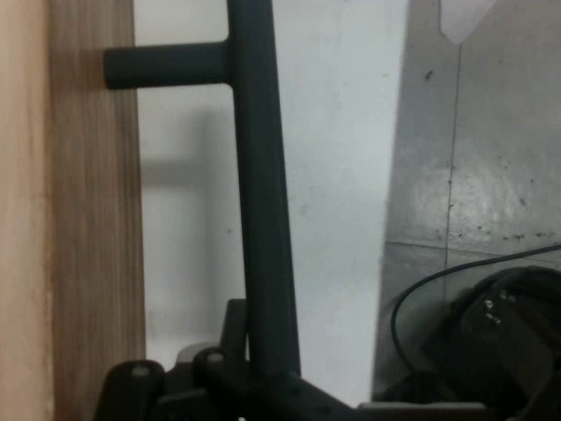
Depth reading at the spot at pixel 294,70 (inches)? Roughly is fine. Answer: 10 inches.
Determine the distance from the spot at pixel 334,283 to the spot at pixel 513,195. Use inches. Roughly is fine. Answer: 27 inches.
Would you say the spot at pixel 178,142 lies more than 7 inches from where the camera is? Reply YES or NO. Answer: YES.
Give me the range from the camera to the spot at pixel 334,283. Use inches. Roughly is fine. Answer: 10 inches.
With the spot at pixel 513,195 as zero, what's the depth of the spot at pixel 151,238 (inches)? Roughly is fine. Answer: -23 inches.
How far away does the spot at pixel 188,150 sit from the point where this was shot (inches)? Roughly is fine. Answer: 10 inches.
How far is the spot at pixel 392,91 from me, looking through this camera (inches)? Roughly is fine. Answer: 10 inches.
